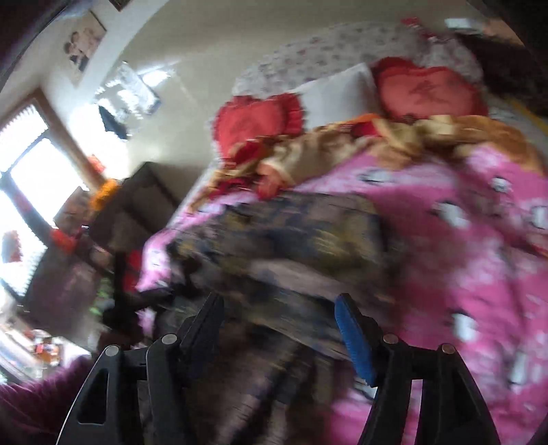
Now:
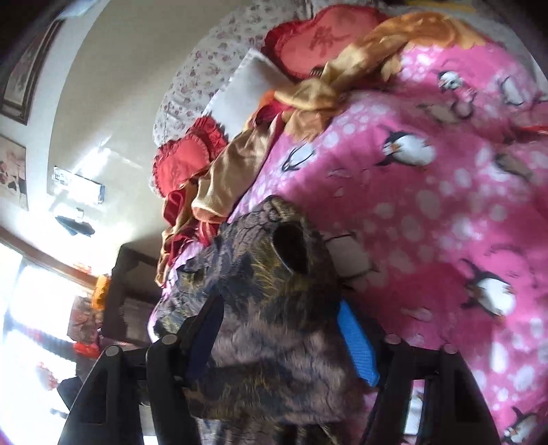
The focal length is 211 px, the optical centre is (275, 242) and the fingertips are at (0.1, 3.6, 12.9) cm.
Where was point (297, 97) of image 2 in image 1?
[393, 132]
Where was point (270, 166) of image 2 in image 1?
[348, 170]
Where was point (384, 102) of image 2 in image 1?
[450, 176]
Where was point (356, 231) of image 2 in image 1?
[396, 243]
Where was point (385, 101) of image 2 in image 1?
[452, 176]
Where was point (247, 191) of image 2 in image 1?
[317, 177]
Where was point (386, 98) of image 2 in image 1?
[453, 174]
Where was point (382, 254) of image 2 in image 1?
[407, 265]
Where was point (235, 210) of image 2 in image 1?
[301, 185]
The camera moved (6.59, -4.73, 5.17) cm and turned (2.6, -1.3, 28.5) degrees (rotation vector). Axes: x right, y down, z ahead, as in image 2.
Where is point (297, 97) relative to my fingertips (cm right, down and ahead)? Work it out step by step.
Match in image 1: (393, 132)
Lens distortion: too large to triangulate
Depth by eye ≈ 24.3 cm
Right of the camera ≈ 3.0 cm
Down from the camera ≈ -20.3 cm
From the fingertips = (right, down, depth) − fingertips = (3.0, -20.3, 24.3) − (0.1, 3.6, 12.9) = (2.9, -23.9, 11.4) cm
Would the fingertips close on that exact spot? no
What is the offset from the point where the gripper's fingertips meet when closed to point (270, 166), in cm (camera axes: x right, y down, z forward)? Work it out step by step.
Match in image 1: (348, 170)
Lens distortion: too large to triangulate
Depth by eye ≈ 27.8 cm
Right of the camera ≈ -0.7 cm
Down from the camera ≈ -10.5 cm
From the fingertips = (right, down, depth) − fingertips = (-0.7, -10.5, 27.8) − (0.1, 3.6, 12.9) = (-0.8, -14.1, 14.9) cm
Would the fingertips close on that exact spot? no
